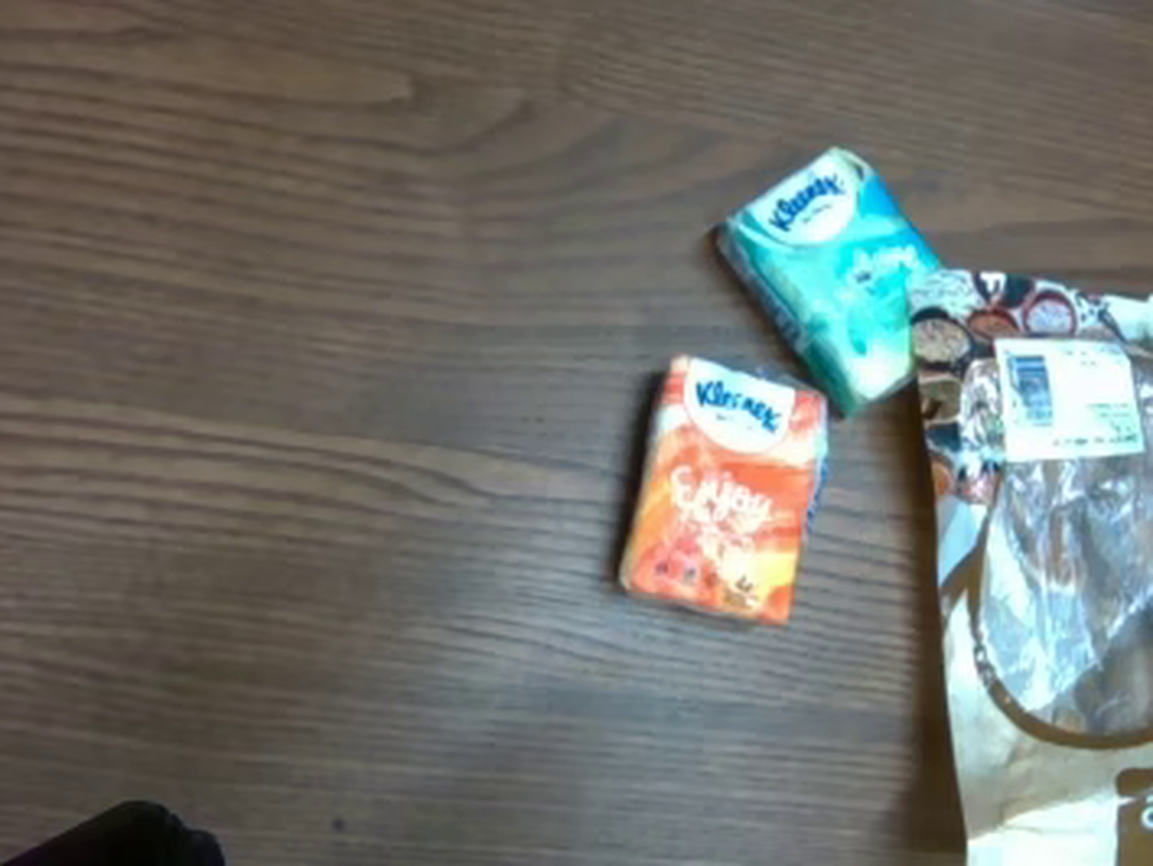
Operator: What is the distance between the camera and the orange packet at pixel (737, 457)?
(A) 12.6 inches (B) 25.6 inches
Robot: (A) 12.6 inches
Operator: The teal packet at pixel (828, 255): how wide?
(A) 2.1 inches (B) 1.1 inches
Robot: (A) 2.1 inches
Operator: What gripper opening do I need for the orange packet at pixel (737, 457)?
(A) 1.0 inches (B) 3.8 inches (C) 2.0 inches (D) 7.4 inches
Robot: (C) 2.0 inches
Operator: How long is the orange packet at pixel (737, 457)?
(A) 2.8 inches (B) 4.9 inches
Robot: (A) 2.8 inches
